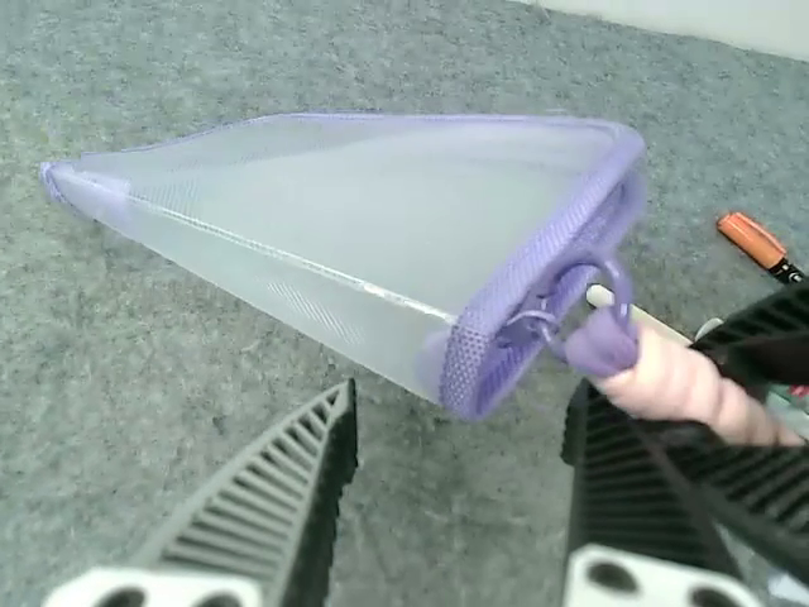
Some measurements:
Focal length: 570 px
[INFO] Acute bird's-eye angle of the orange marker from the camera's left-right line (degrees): 45°
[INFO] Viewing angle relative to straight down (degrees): 30°
